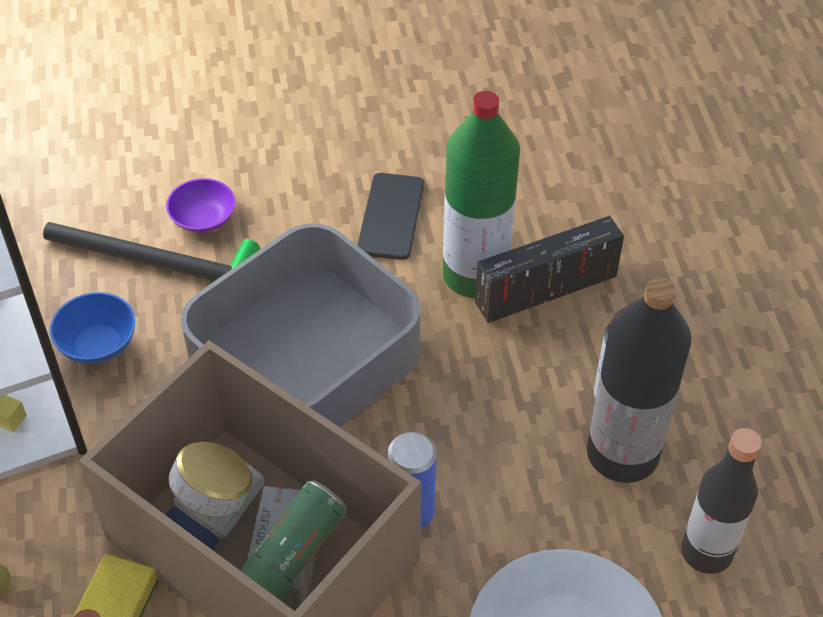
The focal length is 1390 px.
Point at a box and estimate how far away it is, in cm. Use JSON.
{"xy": [548, 268], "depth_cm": 175.0}
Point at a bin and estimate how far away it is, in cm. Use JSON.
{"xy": [312, 320], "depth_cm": 178.2}
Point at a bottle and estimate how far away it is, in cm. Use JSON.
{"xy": [638, 385], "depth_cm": 148.3}
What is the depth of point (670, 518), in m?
1.609
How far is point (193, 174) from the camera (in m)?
1.945
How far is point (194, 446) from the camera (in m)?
1.492
